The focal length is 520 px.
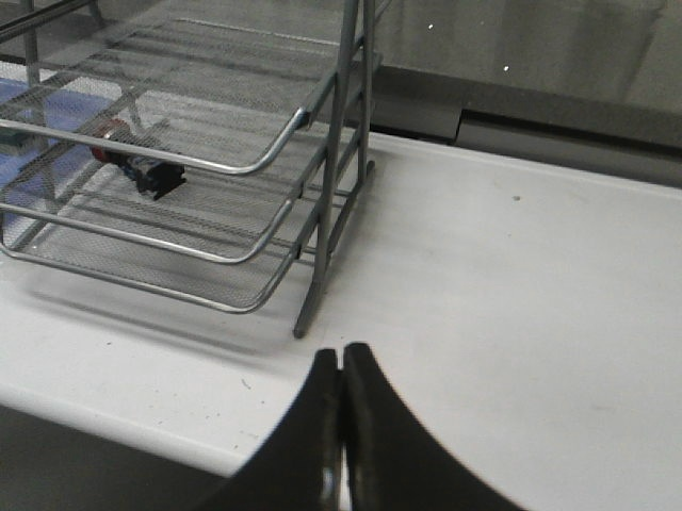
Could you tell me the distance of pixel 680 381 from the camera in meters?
0.429

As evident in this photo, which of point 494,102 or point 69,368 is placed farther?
point 494,102

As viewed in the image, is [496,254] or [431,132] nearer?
[496,254]

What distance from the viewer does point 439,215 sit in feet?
1.896

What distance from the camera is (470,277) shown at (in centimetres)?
50.6

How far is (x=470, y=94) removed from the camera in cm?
63.4

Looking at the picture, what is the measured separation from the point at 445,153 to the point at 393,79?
11.5 cm

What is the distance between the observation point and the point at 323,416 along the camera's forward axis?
8.3cm

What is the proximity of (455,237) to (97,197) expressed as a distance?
373mm

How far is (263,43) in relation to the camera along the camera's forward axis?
21.26 inches

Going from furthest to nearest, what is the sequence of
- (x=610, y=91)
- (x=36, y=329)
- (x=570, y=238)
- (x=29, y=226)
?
(x=610, y=91) → (x=570, y=238) → (x=29, y=226) → (x=36, y=329)

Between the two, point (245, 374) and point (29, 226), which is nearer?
point (245, 374)

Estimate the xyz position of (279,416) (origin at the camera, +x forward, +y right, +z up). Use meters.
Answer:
(0.383, -0.042, -0.126)

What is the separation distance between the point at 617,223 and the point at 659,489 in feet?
1.017

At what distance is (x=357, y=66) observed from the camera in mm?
488

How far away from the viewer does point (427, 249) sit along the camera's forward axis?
53.4cm

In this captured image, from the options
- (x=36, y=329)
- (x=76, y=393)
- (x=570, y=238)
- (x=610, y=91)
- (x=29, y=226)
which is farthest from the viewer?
(x=610, y=91)

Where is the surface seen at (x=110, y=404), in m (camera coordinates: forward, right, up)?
(0.382, -0.164, -0.116)

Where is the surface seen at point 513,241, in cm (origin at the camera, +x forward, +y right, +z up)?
(55.2, 18.4, 0.2)

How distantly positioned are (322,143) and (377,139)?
288 mm

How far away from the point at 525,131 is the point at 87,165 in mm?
505

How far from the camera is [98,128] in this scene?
1.233ft

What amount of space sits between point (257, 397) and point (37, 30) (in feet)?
1.182
